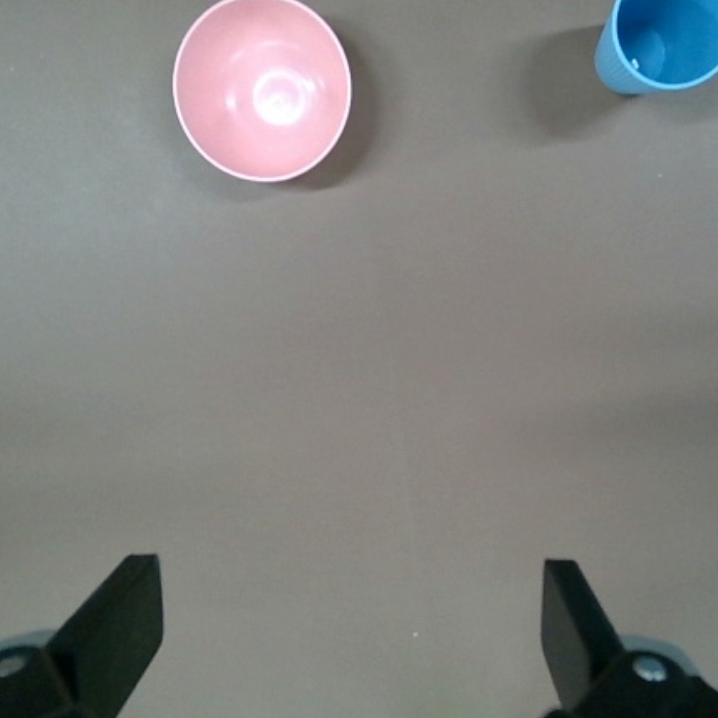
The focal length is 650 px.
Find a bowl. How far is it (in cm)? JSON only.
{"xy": [260, 66], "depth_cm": 51.7}
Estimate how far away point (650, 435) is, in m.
0.571
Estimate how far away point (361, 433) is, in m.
0.587
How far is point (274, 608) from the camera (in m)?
0.628
